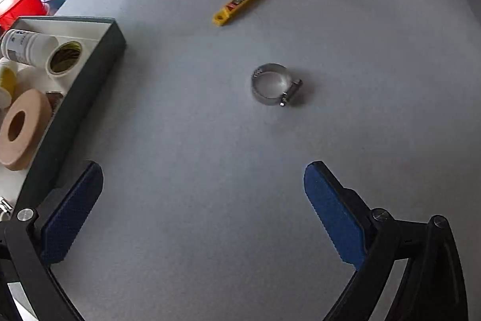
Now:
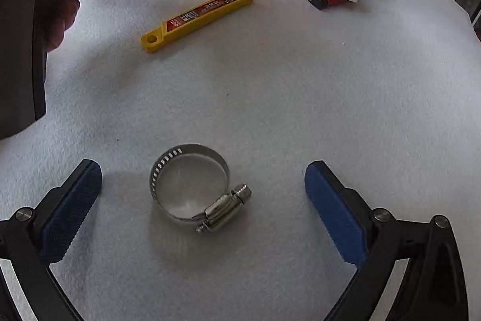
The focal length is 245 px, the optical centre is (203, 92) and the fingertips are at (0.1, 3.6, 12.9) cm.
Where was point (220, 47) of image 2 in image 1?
[263, 18]
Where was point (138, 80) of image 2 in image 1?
[221, 41]
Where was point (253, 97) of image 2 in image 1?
[290, 42]
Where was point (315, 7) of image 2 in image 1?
out of view
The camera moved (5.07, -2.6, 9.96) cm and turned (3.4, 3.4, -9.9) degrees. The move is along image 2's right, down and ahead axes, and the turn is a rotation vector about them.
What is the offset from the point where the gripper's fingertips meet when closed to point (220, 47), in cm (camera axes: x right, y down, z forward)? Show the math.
Match in image 1: (263, 18)
Lens distortion: too large to triangulate
Depth ~ 16.3 cm
Right of the camera = (x - centre x) * depth / focal length = (220 - 203) * 16.3 / 245 = 1.1 cm
Down from the camera = (y - centre y) * depth / focal length = (47 - 92) * 16.3 / 245 = -3.0 cm
Offset = (right, down, depth) - fingertips = (1.1, -3.0, 16.3) - (0.1, 3.6, 12.9) = (1.0, -6.6, 3.4) cm
Between the fingers? no
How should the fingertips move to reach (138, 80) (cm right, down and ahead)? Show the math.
Match in image 1: (221, 41)
Lens distortion: small
Corrected for the turn = (221, 41) rotated by (-3.4, -3.4, 9.9) degrees = (214, 59)
Disparity in x = 214 - 138 = 76 px
Pixels from centre = 214 - 203 = 11 px
Depth = (focal length * move right - pixels from centre * move ahead) / disparity = (245 * 5.07 - 11 * 9.96) / 76 = (1242.15 - 109.56) / 76 = 1132.59 / 76 = 14.9 cm
Right of the camera ~ -4.1 cm
Down from the camera ~ -0.8 cm
Offset = (right, down, depth) - fingertips = (-4.1, -0.8, 14.9) - (0.1, 3.6, 12.9) = (-4.2, -4.4, 2.0) cm
Between the fingers? no
